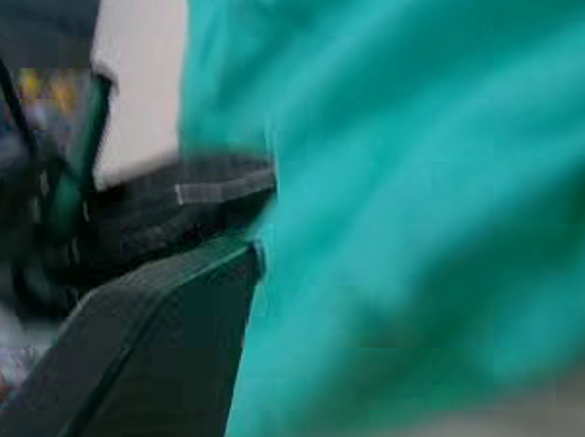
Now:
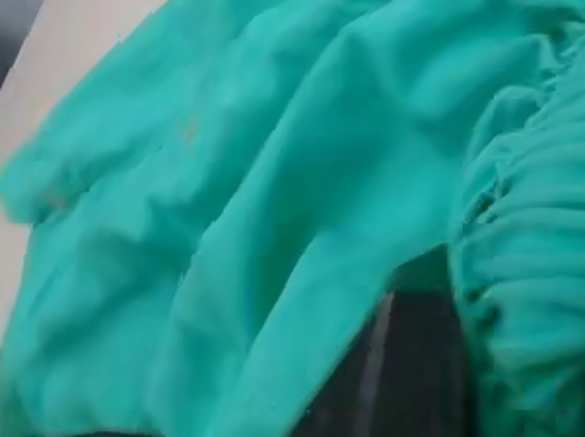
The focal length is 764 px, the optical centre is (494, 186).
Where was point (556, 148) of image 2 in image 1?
moved
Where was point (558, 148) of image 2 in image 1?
moved
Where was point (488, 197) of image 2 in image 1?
moved
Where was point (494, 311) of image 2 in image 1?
moved
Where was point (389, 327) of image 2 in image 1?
on the gripper
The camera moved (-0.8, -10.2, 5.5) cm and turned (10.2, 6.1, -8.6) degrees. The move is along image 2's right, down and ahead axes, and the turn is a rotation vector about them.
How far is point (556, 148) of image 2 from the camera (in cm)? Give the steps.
In image 1: it moved, so can't triangulate
Depth by eye ≈ 7.1 cm
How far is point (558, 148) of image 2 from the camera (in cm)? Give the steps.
In image 1: it moved, so can't triangulate
Depth by eye ≈ 7.1 cm
